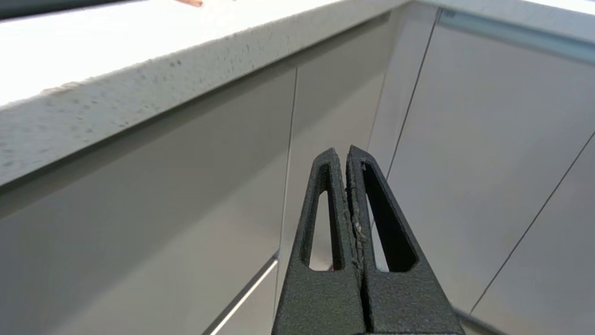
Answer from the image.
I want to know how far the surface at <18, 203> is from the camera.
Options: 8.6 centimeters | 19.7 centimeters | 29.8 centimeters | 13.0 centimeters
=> 19.7 centimeters
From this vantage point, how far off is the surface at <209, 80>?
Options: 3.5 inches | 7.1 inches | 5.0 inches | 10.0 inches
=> 10.0 inches
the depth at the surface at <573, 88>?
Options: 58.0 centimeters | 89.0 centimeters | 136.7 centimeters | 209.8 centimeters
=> 58.0 centimeters
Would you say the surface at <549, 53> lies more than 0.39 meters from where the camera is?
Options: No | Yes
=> Yes
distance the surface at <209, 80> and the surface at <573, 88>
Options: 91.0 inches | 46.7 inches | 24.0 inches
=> 24.0 inches
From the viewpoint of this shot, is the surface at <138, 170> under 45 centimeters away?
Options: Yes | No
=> Yes
